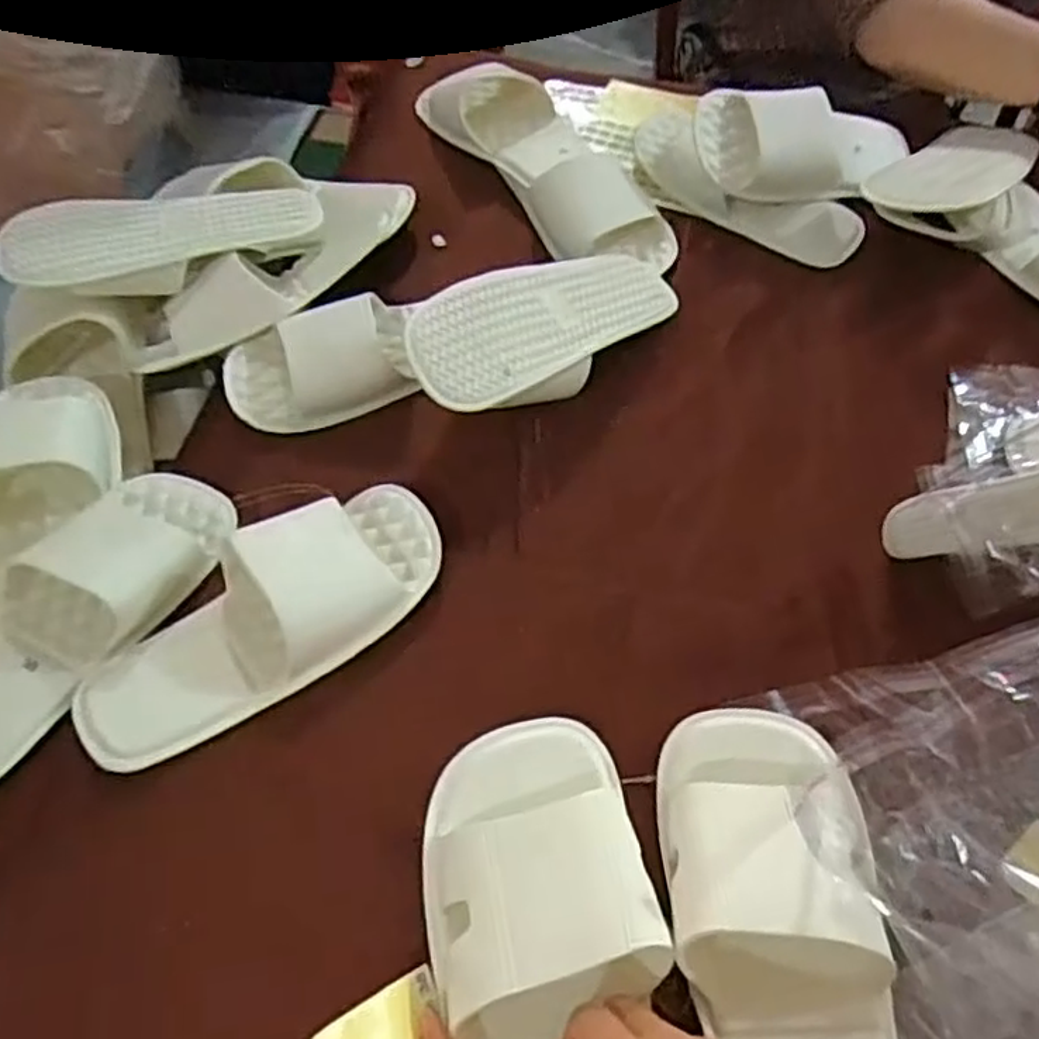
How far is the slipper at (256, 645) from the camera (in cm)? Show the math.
Edge pixels: (75, 728), (431, 513)
Actual size across the view ≈ 25.6 cm
Size in pixels = √((431 - 75)² + (728 - 513)²) = 416 px
Focal length ≈ 890 px
Distance = focal length · actual size / size in pixels = 890 · 25.6 / 416 = 54.8 cm
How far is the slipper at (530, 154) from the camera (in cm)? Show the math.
Edge pixels: (469, 67), (664, 272)
Actual size across the view ≈ 25.6 cm
Size in pixels = √((664 - 469)² + (272 - 67)²) = 283 px
Distance = focal length · actual size / size in pixels = 890 · 25.6 / 283 = 80.5 cm
